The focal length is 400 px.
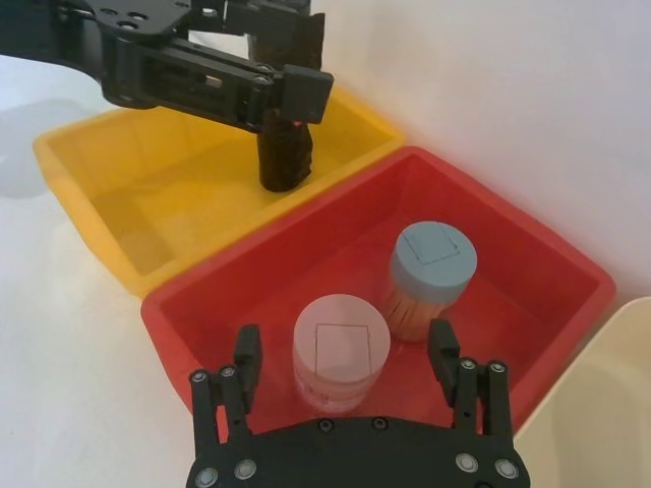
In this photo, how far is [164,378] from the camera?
25.2 centimetres

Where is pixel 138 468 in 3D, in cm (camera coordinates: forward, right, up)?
(22.3, -10.3, -12.6)

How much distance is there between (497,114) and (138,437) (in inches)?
12.63

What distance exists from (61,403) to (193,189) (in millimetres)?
193

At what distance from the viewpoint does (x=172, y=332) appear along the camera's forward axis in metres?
0.218

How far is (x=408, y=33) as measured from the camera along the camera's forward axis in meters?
0.318

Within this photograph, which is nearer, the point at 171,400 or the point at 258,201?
the point at 171,400

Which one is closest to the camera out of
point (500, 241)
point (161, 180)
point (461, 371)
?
point (461, 371)

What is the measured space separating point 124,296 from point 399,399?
0.674 ft

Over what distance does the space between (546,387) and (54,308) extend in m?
0.324

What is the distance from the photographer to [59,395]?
0.823ft

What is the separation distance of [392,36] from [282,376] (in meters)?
0.282

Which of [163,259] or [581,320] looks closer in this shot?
[581,320]

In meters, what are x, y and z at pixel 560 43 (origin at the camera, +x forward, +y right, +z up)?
(0.233, 0.140, 0.118)

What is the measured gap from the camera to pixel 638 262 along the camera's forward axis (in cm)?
25.5

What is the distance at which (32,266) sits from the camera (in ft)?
1.007

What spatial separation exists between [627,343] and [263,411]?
228 millimetres

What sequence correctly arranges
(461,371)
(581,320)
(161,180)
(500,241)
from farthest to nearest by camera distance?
(161,180) > (500,241) > (581,320) > (461,371)

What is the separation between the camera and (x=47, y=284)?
0.979 ft

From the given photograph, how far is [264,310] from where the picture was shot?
290 mm

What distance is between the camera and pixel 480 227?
0.986 ft

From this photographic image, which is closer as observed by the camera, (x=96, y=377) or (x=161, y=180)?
(x=96, y=377)

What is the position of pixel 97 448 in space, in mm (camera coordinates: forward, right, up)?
(232, -131, -120)
